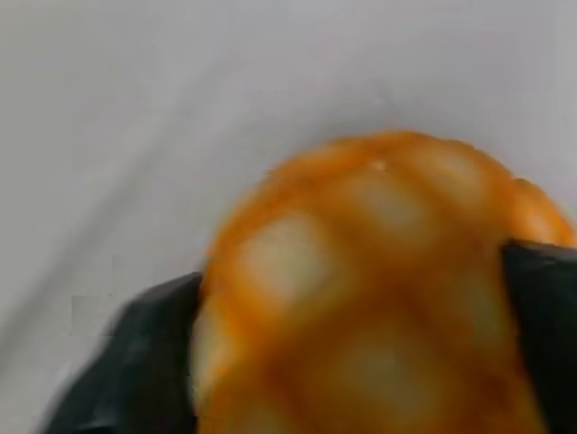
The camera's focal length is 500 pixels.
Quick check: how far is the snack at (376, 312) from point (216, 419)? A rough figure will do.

I'd say 30mm.

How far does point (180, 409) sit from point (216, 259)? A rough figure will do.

roughly 27mm

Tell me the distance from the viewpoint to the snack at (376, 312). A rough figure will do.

76mm from the camera.

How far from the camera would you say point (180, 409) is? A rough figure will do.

Around 79mm.

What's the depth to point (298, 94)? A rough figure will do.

135mm.

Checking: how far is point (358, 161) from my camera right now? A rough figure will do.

Around 95mm.

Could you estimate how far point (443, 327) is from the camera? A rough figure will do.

It's roughly 77mm from the lens.

